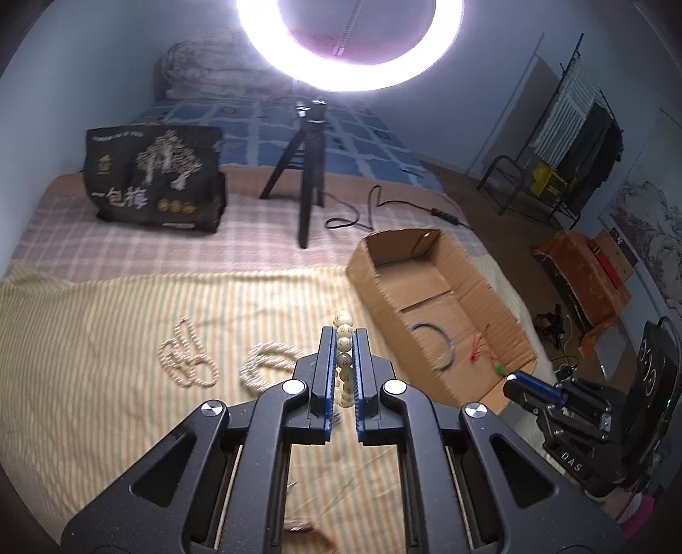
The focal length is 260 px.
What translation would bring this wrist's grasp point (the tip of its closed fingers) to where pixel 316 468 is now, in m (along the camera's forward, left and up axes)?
(0.058, 0.024, -0.147)

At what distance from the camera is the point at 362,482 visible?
188mm

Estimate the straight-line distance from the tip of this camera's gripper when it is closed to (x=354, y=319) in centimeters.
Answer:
18.2

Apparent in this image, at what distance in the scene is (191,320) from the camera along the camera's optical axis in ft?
0.801

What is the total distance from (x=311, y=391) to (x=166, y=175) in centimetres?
32.3

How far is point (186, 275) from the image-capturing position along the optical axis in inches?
10.64

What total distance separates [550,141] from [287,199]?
6.497 ft

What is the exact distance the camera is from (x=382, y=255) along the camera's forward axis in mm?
366

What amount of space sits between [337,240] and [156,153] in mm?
292

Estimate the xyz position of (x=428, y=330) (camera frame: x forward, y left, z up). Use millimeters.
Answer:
(328, -114, -80)

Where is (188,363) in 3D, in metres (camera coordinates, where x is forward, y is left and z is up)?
(0.215, 0.152, -0.093)

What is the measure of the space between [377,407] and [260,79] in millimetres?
1076

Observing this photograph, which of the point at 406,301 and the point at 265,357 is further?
the point at 406,301

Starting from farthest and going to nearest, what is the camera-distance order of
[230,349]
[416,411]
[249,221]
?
[249,221] → [230,349] → [416,411]

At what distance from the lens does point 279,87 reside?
0.816 metres

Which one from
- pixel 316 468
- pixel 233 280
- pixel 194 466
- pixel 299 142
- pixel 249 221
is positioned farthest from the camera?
pixel 249 221

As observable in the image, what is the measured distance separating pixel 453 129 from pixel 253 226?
1850mm

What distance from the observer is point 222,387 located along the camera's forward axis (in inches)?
8.37

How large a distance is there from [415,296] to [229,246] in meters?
0.263

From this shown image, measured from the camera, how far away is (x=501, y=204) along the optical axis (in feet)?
5.601

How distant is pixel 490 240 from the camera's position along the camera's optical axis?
1.331 meters

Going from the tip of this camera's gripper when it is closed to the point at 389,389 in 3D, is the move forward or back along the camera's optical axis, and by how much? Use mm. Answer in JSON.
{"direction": "back", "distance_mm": 54}

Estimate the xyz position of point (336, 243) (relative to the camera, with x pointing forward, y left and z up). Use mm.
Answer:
(396, 9, 39)

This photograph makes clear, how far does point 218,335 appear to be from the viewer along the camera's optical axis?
24.6 centimetres

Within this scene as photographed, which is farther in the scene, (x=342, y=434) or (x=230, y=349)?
(x=230, y=349)

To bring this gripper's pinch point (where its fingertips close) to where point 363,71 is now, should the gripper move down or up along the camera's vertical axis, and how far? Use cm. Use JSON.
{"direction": "up", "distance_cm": 26.8}

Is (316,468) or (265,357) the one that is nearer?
(316,468)
